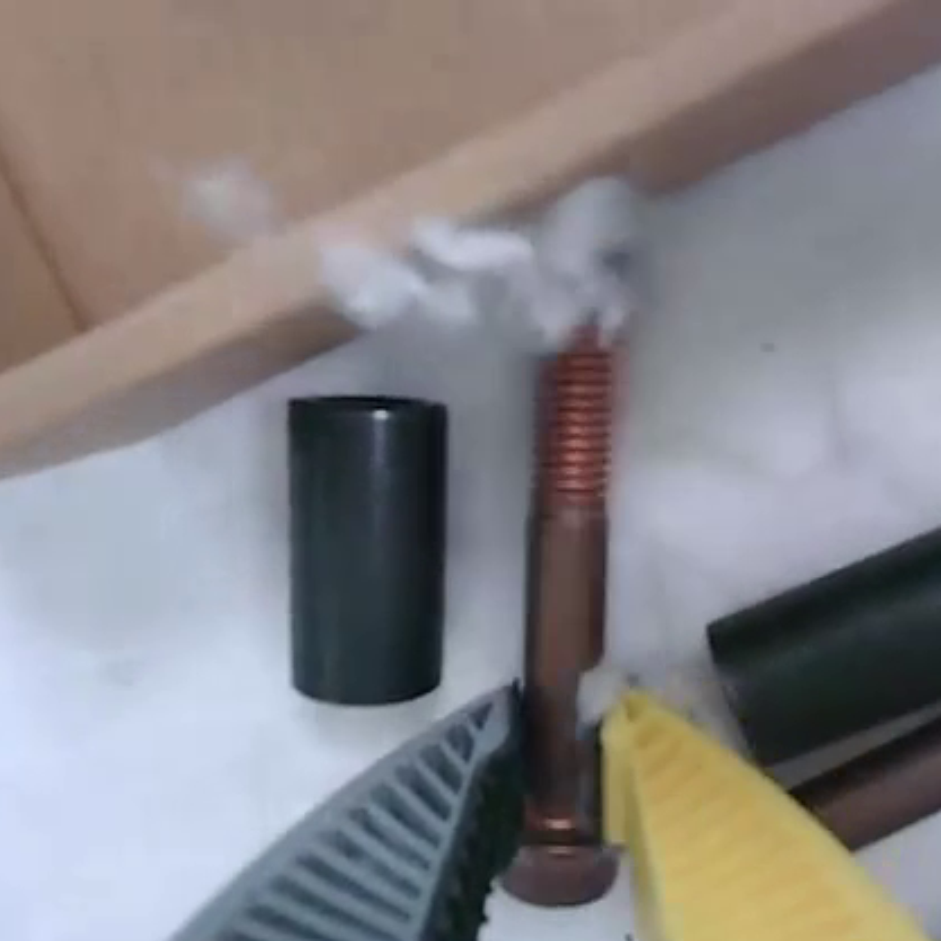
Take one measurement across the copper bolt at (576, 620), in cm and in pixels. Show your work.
Physical size ≈ 6.9 cm
Edges: (558, 906), (595, 334)
Size in the image = sqrt((595 - 558)^2 + (906 - 334)^2) = 573 px
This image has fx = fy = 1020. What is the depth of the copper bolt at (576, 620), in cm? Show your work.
Distance = focal length * physical size / size in the image = 1020 * 6.9 / 573 = 12.3 cm
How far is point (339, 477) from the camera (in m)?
0.112
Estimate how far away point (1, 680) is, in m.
0.139
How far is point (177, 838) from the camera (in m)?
0.141
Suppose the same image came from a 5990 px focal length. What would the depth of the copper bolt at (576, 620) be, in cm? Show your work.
Distance = focal length * physical size / size in the image = 5990 * 6.9 / 573 = 72.1 cm
